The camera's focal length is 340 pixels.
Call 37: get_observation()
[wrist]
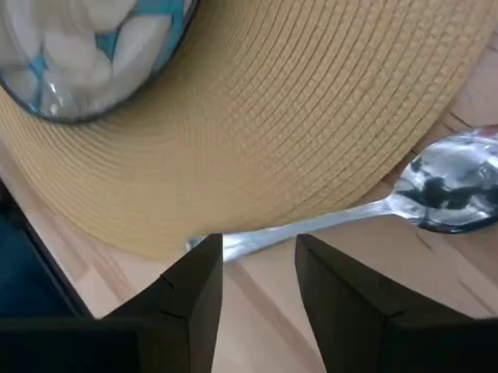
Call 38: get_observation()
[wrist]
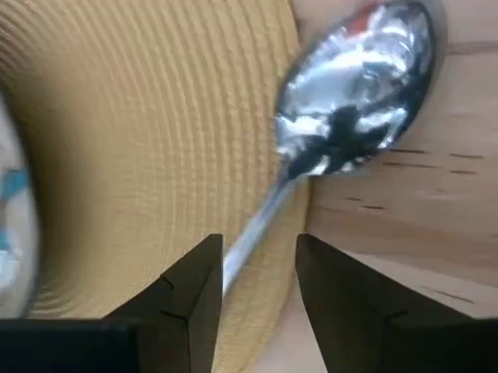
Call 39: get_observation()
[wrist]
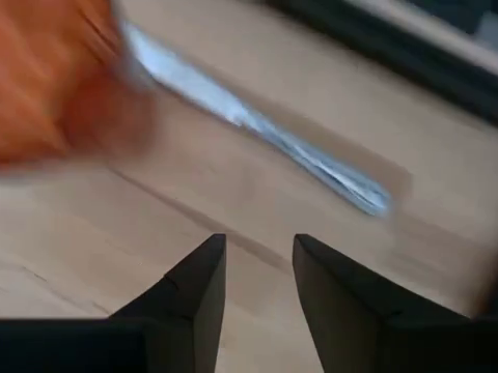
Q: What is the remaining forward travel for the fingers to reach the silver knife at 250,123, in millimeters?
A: ~131 mm
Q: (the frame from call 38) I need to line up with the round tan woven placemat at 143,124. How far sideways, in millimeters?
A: left 47 mm
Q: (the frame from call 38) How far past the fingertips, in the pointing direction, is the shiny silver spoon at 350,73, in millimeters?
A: ~6 mm
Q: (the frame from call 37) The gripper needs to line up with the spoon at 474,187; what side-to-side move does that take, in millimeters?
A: right 86 mm
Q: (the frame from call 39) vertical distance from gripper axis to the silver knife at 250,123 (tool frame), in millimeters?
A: up 18 mm
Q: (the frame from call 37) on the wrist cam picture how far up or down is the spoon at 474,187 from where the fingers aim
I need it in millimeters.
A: up 11 mm
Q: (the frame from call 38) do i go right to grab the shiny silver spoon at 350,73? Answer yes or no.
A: yes
